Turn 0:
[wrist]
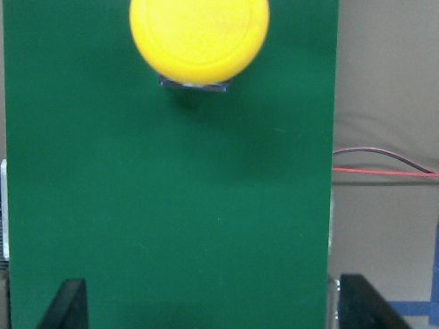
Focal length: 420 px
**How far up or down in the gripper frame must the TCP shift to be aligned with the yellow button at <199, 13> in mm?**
99 mm up.

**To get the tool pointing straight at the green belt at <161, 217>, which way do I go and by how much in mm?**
20 mm left, then 17 mm up.

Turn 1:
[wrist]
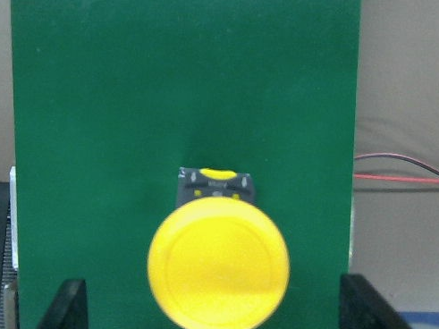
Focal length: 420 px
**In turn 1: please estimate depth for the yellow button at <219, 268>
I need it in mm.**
140 mm.

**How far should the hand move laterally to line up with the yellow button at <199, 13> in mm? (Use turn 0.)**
5 mm left.

